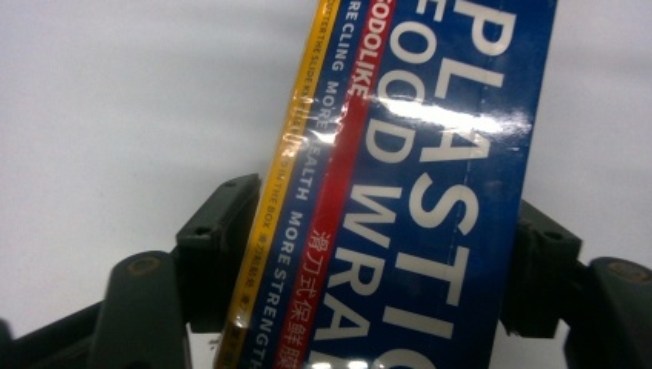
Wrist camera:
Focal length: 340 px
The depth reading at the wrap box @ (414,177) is 3 inches.
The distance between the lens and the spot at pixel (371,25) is 3 inches.
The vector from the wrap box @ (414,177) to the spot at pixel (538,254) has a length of 1 inch.
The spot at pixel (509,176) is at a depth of 3 inches.
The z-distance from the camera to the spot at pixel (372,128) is 3 inches.
